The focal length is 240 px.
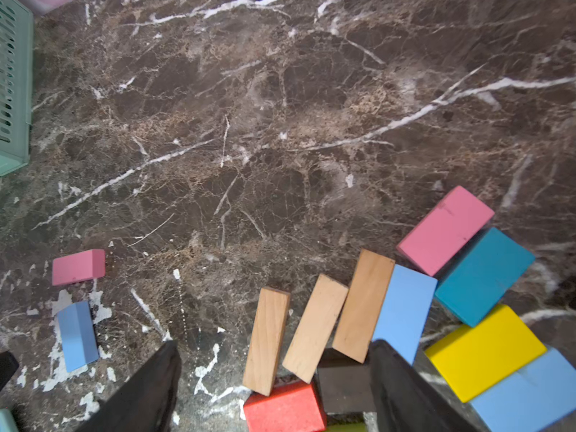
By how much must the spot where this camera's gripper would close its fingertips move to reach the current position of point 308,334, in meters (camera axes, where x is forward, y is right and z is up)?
(0.098, 0.021, -0.037)

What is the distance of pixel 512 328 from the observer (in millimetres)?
166

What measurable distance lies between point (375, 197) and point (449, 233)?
58mm

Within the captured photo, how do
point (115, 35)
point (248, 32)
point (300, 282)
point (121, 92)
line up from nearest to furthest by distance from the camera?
point (300, 282)
point (248, 32)
point (121, 92)
point (115, 35)

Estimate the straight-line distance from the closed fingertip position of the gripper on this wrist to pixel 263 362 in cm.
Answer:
11.9

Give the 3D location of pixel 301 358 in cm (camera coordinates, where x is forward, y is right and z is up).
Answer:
(19.1, 1.0, -10.4)

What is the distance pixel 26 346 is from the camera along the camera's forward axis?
0.891 feet

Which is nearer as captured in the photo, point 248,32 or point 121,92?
point 248,32

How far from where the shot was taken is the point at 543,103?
195 mm

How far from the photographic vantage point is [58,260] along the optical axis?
0.855 feet

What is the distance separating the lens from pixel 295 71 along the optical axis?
0.25 m

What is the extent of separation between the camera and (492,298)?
0.17 m

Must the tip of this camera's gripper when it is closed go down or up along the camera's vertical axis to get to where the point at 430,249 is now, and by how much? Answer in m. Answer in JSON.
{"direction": "up", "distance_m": 0.028}

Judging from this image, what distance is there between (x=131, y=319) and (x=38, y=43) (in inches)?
17.19

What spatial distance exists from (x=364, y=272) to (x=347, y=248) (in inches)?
0.99

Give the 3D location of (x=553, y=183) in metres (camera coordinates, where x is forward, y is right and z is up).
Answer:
(0.186, 0.190, 0.022)

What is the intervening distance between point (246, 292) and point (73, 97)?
1.162 ft

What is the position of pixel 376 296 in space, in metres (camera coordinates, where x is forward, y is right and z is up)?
(0.188, 0.066, -0.057)

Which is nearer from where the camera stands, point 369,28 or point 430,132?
point 430,132

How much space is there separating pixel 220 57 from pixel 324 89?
0.420 feet

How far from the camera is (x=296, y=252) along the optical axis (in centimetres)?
21.8

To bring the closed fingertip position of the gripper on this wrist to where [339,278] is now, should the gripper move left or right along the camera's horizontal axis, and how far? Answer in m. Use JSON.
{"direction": "right", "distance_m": 0.048}

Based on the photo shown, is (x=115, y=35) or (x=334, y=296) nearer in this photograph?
(x=334, y=296)

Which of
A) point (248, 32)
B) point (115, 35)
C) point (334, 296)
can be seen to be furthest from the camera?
point (115, 35)

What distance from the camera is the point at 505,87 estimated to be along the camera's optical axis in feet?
0.67

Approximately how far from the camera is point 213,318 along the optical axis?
0.23 m

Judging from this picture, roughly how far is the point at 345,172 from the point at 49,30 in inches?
19.89
